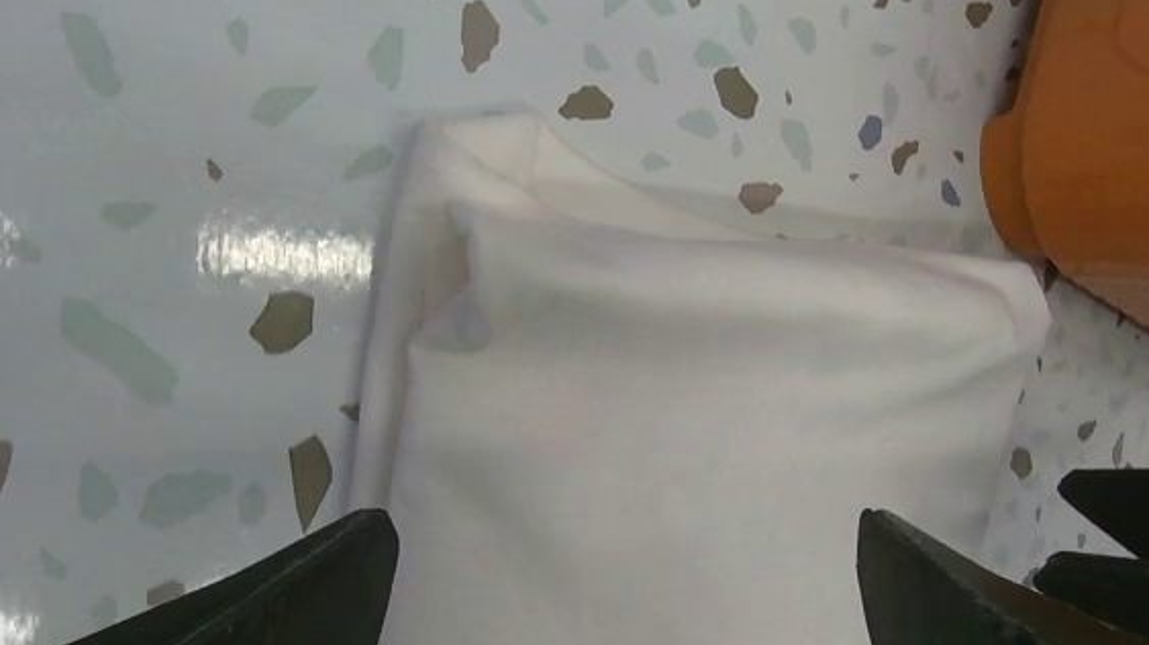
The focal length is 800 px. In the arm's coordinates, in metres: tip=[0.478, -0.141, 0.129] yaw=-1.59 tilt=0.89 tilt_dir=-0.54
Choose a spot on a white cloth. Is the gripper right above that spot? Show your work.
White cloth: pixel (641, 413)
Where the gripper would land: (447, 443)
Gap right in the image ≈ 0.057 m
Gap up in the image ≈ 0.007 m
Image right, in the arm's axes = (cos(yaw), sin(yaw)) = (cos(-1.59), sin(-1.59)) = (-0.019, -1.000)
Image up, in the arm's axes = (-sin(yaw), cos(yaw)) = (1.000, -0.019)
Move = gap right · image right + gap up · image up = 0.057 · (-0.019, -1.000) + 0.007 · (1.000, -0.019) = (0.006, -0.057) m
Target = tip + move = (0.478, -0.141) + (0.006, -0.057) = (0.484, -0.198) m
Distance to move = √(0.006² + (-0.057)²) = 0.057 m
Lined up (within 0.02 m)? 0.057 ≥ 0.02, so no
